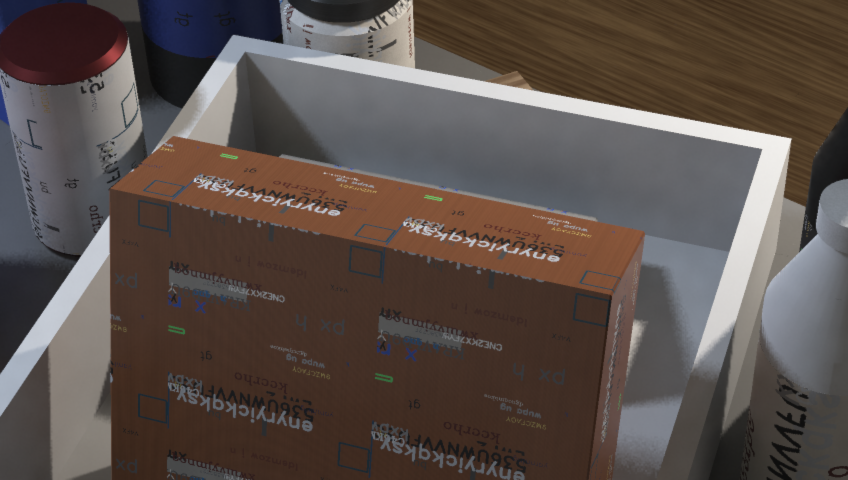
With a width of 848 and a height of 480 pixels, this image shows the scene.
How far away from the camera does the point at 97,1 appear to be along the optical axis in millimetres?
1164

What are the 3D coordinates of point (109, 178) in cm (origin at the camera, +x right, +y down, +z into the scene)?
(-16.0, -3.1, 95.8)

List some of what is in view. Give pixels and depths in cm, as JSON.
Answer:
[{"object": "can", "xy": [70, 117], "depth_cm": 92.5}]

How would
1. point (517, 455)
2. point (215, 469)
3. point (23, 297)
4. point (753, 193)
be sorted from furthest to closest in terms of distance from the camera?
point (23, 297) → point (753, 193) → point (215, 469) → point (517, 455)

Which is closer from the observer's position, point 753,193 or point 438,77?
point 753,193

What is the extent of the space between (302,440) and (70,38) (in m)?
0.263

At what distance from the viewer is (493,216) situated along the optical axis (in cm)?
76.8

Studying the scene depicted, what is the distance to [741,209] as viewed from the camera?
3.141 feet

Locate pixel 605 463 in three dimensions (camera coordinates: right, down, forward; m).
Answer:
(0.076, 0.094, 0.789)

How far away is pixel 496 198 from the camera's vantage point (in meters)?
0.961

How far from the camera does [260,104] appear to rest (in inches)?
40.12

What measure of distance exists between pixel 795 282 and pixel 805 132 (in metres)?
1.589

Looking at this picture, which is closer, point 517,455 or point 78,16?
point 517,455

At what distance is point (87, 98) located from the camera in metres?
0.921

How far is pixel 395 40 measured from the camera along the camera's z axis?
1.004 metres

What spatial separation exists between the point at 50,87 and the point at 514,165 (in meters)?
0.243

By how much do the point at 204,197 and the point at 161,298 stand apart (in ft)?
0.159

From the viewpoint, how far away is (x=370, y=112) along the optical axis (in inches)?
39.24
